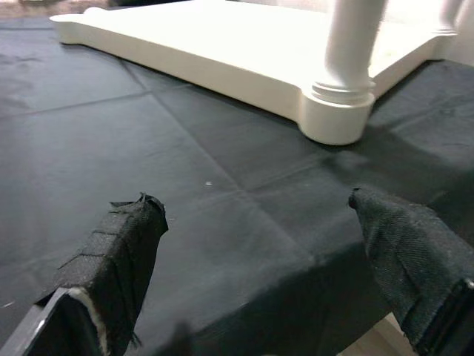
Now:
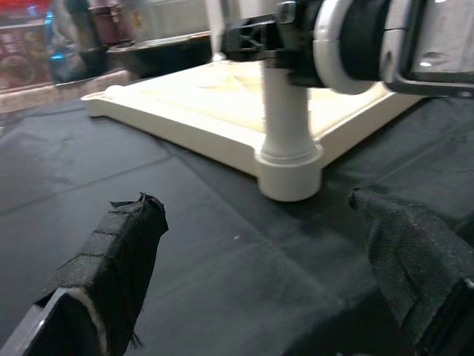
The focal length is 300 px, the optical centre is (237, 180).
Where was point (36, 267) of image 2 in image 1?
out of view
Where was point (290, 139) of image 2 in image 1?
moved
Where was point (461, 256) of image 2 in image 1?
on the gripper
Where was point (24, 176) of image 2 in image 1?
out of view
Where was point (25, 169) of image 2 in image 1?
out of view
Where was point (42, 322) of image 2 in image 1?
on the gripper
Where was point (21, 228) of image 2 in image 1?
out of view
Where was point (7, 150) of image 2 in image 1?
out of view
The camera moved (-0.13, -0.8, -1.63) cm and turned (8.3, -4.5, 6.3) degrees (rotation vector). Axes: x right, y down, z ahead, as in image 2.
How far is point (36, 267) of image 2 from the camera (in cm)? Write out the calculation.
Same point in image 1: out of view, so can't triangulate
Depth ≈ 20.1 cm
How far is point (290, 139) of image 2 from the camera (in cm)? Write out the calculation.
Same point in image 1: it moved, so can't triangulate
Depth ≈ 20.9 cm
